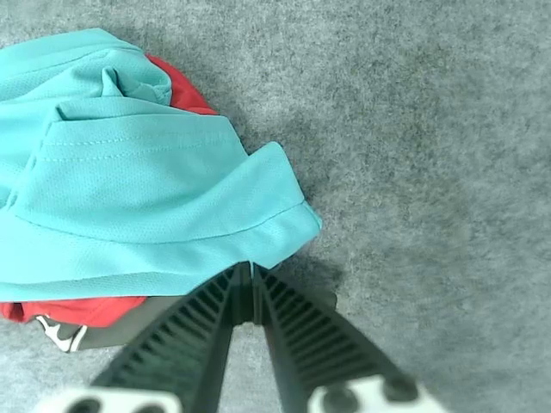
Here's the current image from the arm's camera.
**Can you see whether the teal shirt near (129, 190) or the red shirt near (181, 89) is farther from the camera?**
the red shirt

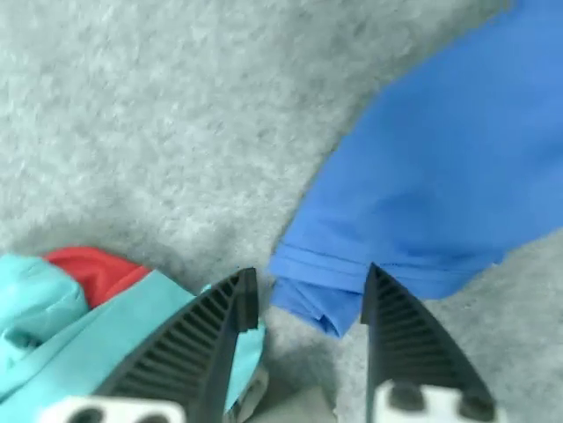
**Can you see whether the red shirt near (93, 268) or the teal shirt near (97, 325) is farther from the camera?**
the red shirt

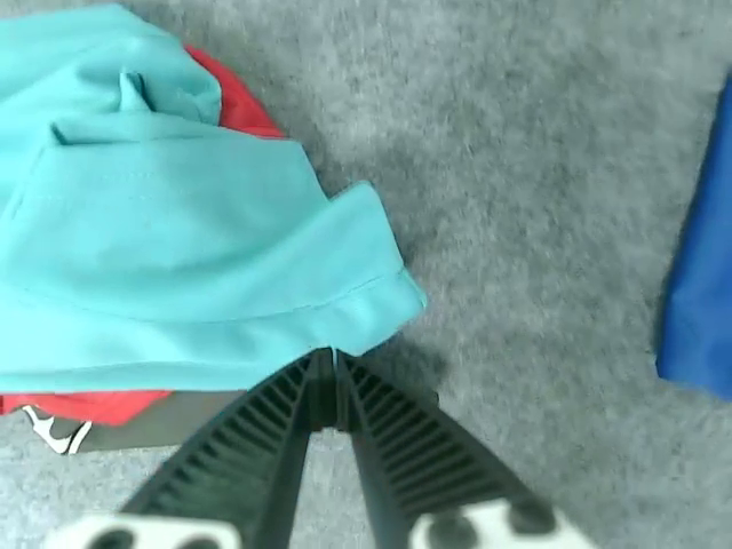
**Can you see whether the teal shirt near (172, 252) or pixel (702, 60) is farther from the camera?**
pixel (702, 60)

